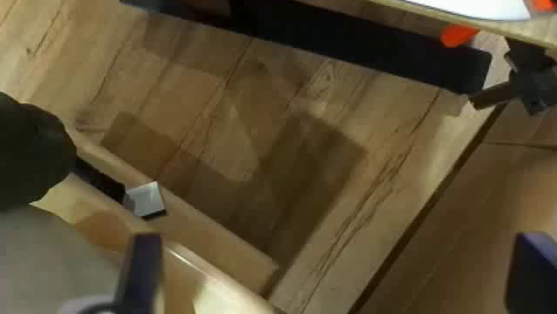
[request] distance from the spot at pixel (291, 159) to the bag near (6, 274)?
1. 19 cm 2. 67 cm 3. 10 cm 4. 35 cm
[reply] 2
[request] I want the depth gap: how far behind the bag near (6, 274) is the spot at pixel (350, 155)?
1. 41 cm 2. 62 cm
[reply] 2
[request] Which is farther away in this picture, the spot at pixel (548, 30) or the spot at pixel (316, 251)?
1. the spot at pixel (548, 30) 2. the spot at pixel (316, 251)
[reply] 2
[request] What depth would a depth sensor at the camera report for the spot at pixel (291, 159)?
1. 198 cm 2. 111 cm
[reply] 2
[request] What is the distance between the spot at pixel (350, 155) and the spot at pixel (261, 238), measured point to point?
1. 14 cm 2. 21 cm
[reply] 2
[request] From the camera, how far is the spot at pixel (335, 40)?
1. 108 cm 2. 209 cm
[reply] 1
